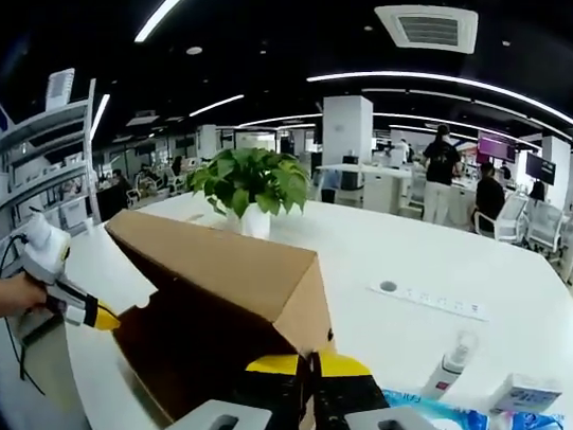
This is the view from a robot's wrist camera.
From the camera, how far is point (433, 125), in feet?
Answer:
17.0 ft
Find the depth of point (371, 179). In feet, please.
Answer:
10.0 ft
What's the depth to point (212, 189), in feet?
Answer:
2.1 ft
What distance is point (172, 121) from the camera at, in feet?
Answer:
19.0 ft
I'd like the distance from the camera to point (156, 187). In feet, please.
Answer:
15.9 ft
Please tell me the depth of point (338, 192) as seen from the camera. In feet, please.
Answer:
14.6 ft
